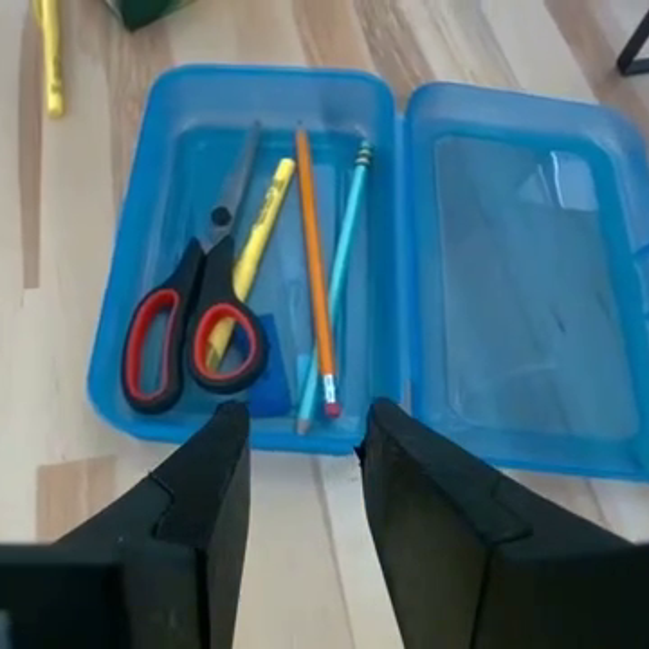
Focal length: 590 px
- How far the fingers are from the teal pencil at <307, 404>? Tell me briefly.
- 0.172 m from the fingertips.
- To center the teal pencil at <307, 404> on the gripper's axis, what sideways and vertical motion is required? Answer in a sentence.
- The gripper should go 0.016 m to the right and 0.077 m down.
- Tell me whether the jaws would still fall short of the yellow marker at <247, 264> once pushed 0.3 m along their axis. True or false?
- false
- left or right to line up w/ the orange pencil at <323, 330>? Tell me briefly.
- Right, as far as I can tell.
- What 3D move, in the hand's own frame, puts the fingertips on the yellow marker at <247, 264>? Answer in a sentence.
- Move the gripper 0.013 m to the left, 0.022 m down and 0.207 m forward.
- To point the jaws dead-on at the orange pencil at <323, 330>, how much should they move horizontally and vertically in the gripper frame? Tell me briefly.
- Go 0.025 m to the right and 0.049 m down.
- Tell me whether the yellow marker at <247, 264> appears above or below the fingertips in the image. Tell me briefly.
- The yellow marker at <247, 264> appears above the fingertips in the image.
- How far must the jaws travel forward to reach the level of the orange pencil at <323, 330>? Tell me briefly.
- Roughly 0.179 m.
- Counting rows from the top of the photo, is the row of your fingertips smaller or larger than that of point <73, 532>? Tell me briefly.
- The row number is smaller for the fingertips.
